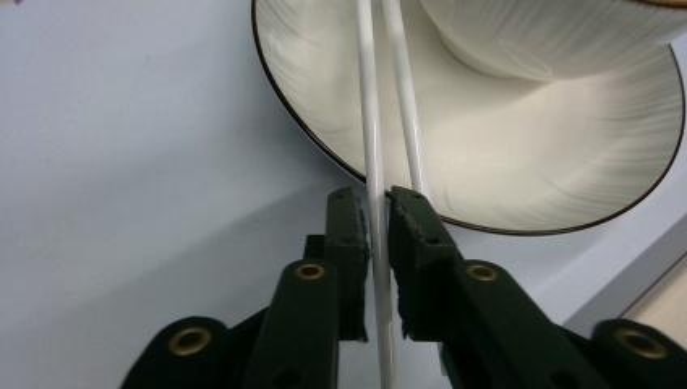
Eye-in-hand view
Q: Could you figure out which of the spot at column 657, row 247 and the spot at column 582, row 46 is farther away? Answer in a sentence.
A: Given the spot at column 657, row 247 and the spot at column 582, row 46, the farther one from the lens is the spot at column 657, row 247.
Q: For this image, determine the depth of the spot at column 7, row 239. I need it in inches. Answer in a sentence.
A: The z-distance from the camera to the spot at column 7, row 239 is 4.7 inches.
Q: Tell me how far into the scene the spot at column 222, row 148 sits, measured from the camera. I need it in inches. Answer in a sentence.
A: In camera coordinates, the spot at column 222, row 148 has a depth of 5.6 inches.
Q: the depth at the spot at column 17, row 80? I need it in inches. Answer in a sentence.
A: The spot at column 17, row 80 is at a depth of 5.6 inches.
